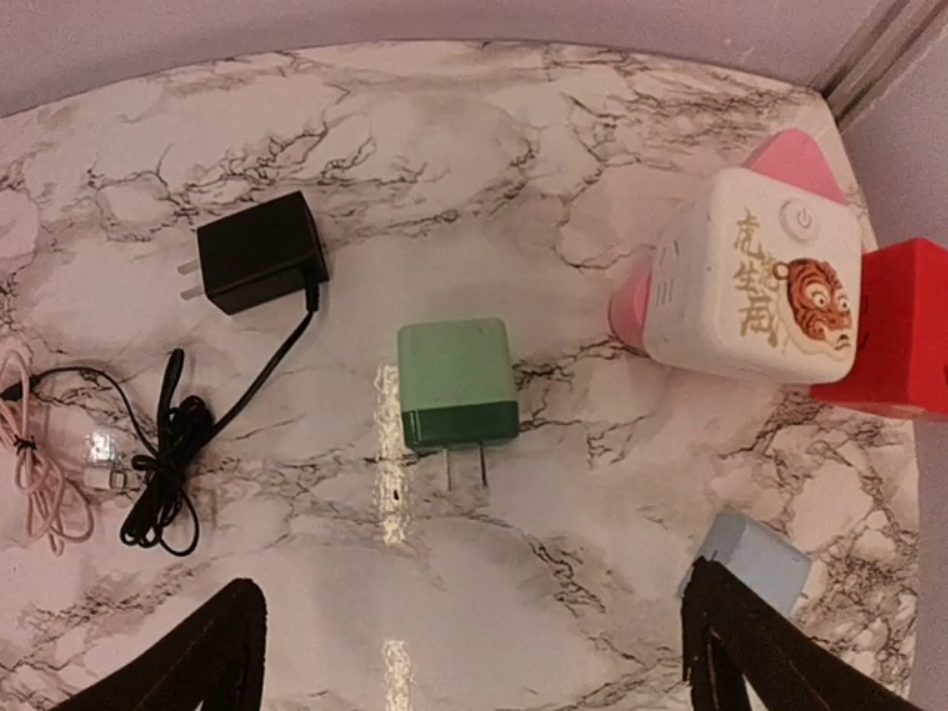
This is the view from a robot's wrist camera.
The depth of the red cube seen at (896, 378) is 0.128 m.
Between the black plug seen at (261, 252) and the small blue block seen at (748, 548), my fingertips are closest to the small blue block.
The gripper is lined up with the red cube seen at (896, 378) once it moves 0.144 m to the right and 0.024 m up.
